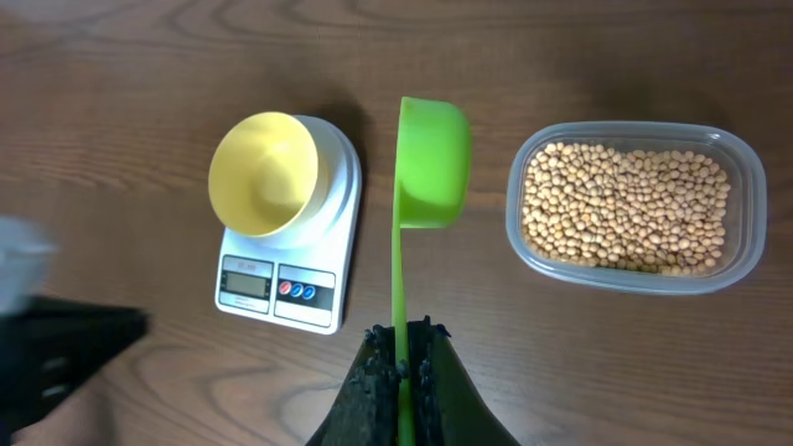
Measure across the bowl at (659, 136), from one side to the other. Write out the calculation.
Real span: about 12.1 cm
Edge pixels: (632, 291), (641, 122)
Apparent span = sqrt((641 - 632)^2 + (291 - 122)^2) = 169 px
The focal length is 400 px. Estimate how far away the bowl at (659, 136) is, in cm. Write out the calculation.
Distance = focal length * real span / apparent span = 400 * 12.1 / 169 = 28.6 cm
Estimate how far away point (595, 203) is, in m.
0.304
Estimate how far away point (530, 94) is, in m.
0.394
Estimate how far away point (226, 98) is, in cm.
51.4
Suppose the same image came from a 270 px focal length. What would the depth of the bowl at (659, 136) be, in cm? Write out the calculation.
Distance = focal length * real span / apparent span = 270 * 12.1 / 169 = 19.3 cm
